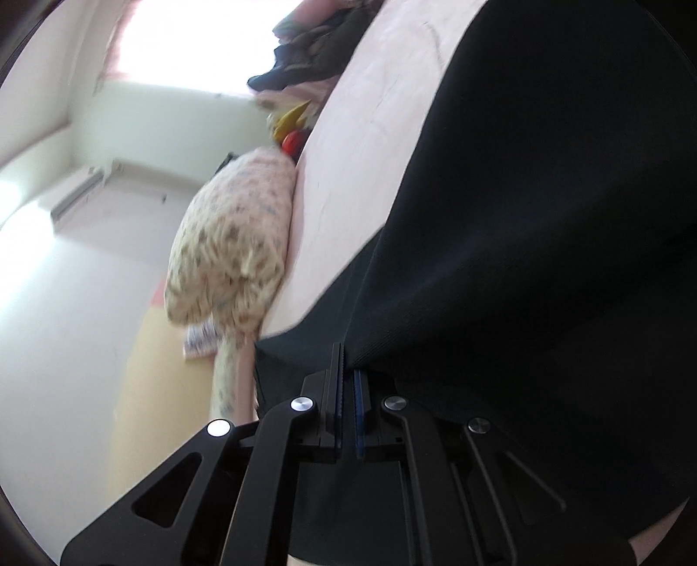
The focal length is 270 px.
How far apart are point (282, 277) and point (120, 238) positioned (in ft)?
5.572

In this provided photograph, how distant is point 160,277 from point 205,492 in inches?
71.42

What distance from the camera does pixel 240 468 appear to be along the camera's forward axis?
61 millimetres

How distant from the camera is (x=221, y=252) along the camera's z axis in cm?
61.1

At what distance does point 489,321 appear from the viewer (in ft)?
0.349

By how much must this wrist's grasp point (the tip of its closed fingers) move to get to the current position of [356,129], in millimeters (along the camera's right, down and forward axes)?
(13, -324, 316)

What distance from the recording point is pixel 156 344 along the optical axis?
1.026 meters

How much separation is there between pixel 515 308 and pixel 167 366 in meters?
1.310

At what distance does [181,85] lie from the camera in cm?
147.2

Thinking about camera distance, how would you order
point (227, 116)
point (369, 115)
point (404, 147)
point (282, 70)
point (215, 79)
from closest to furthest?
point (404, 147)
point (369, 115)
point (282, 70)
point (215, 79)
point (227, 116)

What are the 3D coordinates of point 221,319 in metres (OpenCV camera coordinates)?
(-0.408, 0.118, 0.793)

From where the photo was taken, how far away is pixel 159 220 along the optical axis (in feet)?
5.724

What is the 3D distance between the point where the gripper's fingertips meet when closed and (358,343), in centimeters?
1.5

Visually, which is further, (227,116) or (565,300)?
(227,116)

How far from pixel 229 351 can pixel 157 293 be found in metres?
0.907

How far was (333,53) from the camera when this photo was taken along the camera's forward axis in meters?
1.009

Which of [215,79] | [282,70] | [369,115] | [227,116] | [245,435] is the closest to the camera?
[245,435]

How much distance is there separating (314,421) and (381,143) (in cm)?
34.7

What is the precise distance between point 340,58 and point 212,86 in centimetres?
129.1

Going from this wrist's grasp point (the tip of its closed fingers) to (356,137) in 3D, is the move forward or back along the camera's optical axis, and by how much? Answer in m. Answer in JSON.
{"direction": "forward", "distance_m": 0.303}

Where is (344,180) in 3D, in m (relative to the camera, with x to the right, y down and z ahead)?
(-0.008, -0.174, 0.434)

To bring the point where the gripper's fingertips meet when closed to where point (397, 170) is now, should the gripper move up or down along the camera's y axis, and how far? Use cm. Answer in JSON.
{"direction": "up", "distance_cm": 15.8}

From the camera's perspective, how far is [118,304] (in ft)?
3.678

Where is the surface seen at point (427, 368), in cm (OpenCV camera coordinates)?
(3.8, 4.2, 12.3)

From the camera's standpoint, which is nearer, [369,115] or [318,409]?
[318,409]

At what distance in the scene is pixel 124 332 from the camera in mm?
1039

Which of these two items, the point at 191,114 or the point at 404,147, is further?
the point at 191,114
